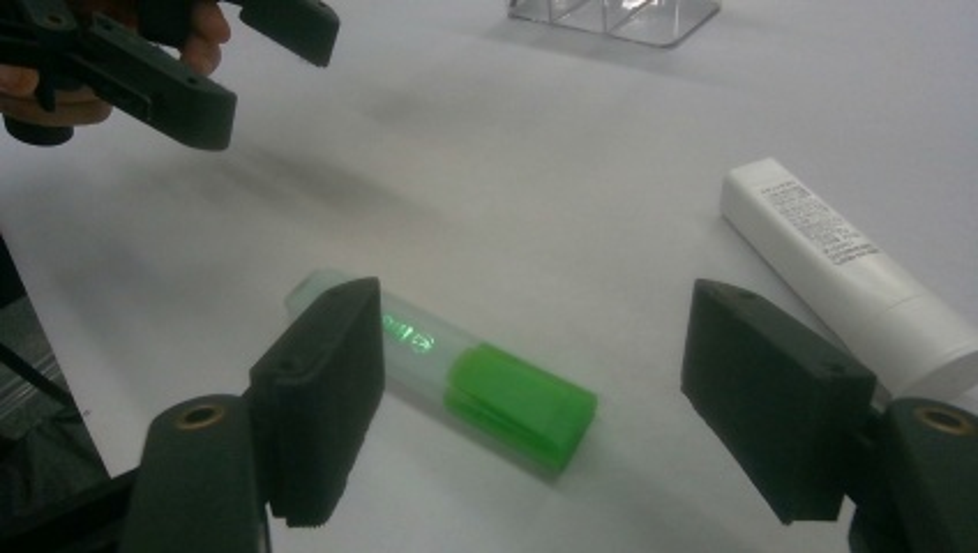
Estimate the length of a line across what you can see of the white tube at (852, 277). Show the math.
Physical span ≈ 2.4 cm
Edge pixels: (820, 316), (878, 247)
Apparent span = sqrt((878 - 820)^2 + (316 - 247)^2) = 90 px
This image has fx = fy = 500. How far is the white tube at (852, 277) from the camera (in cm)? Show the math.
Distance from the camera = focal length * physical span / apparent span = 500 * 2.4 / 90 = 13.3 cm
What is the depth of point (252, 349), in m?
0.20
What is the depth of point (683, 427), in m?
0.14
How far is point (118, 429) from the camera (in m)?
0.18
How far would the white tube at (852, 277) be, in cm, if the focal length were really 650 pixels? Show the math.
Distance from the camera = focal length * physical span / apparent span = 650 * 2.4 / 90 = 17.3 cm
